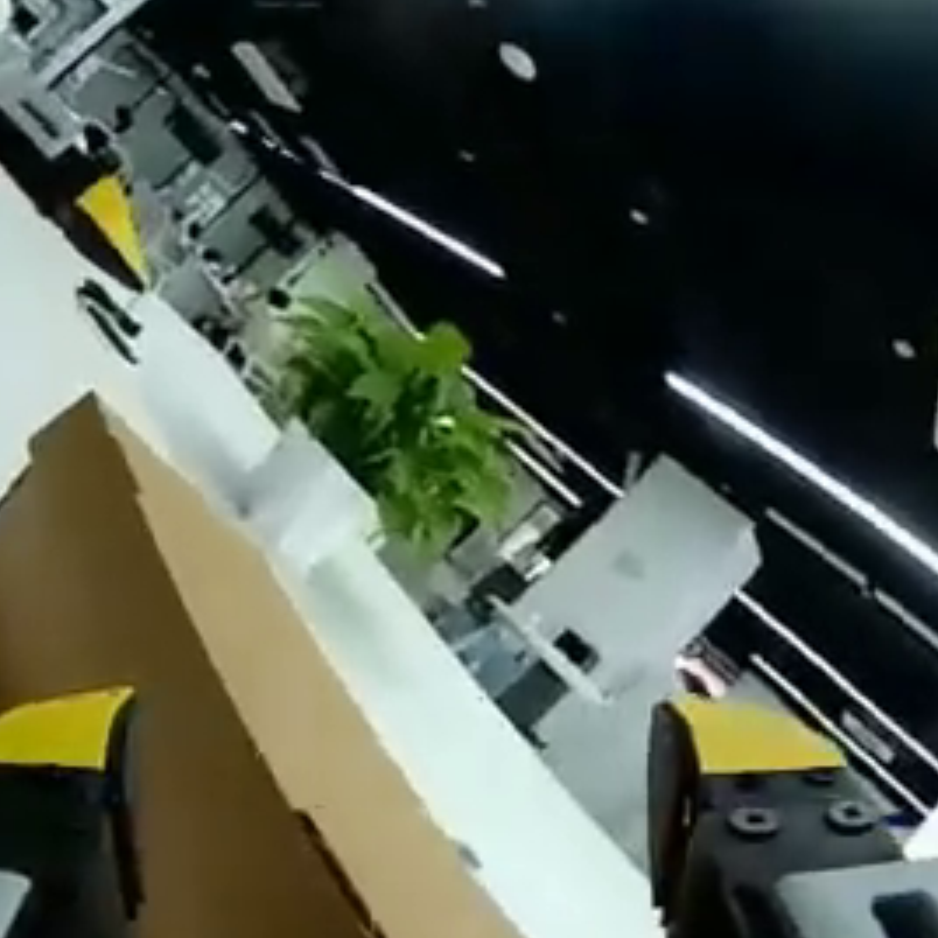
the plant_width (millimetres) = 186
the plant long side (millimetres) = 343
